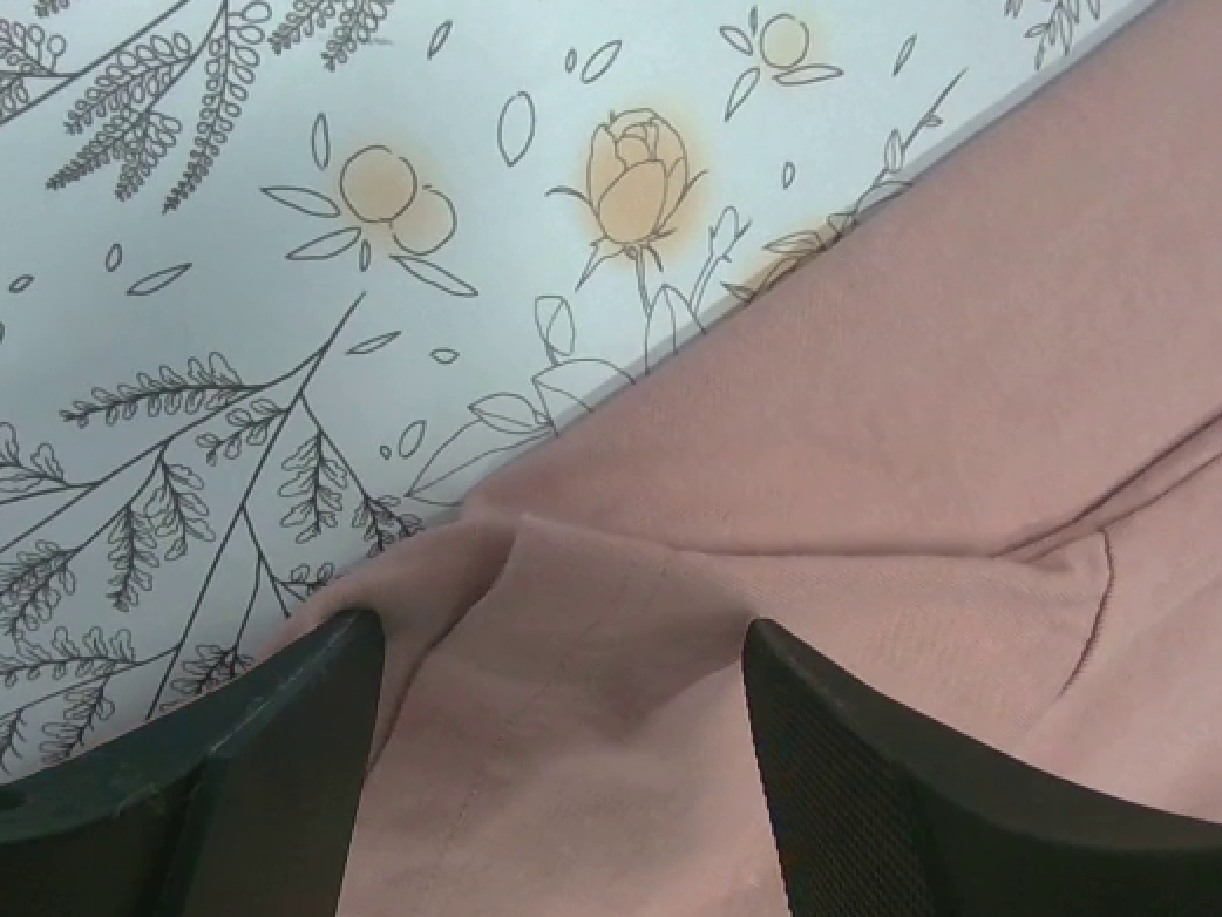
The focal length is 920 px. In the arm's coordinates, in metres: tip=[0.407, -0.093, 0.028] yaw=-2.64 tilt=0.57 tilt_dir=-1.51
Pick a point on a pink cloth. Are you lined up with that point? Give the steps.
Pink cloth: at (1012, 451)
Spot straight below the gripper: (551, 630)
Gap right in the image: about 0.088 m
Gap up in the image: about 0.023 m
Image right, in the arm's axes = (cos(yaw), sin(yaw)) = (cos(-2.64), sin(-2.64)) = (-0.877, -0.481)
Image up, in the arm's axes = (-sin(yaw), cos(yaw)) = (0.481, -0.877)
Move = gap right * image right + gap up * image up = 0.088 * (-0.877, -0.481) + 0.023 * (0.481, -0.877) = (-0.066, -0.062) m
Goal = tip + move = (0.407, -0.093) + (-0.066, -0.062) = (0.341, -0.155) m
Length of the move = sqrt((-0.066)^2 + (-0.062)^2) = 0.091 m
Lined up (within 0.02 m)? 0.091 >= 0.02, so no
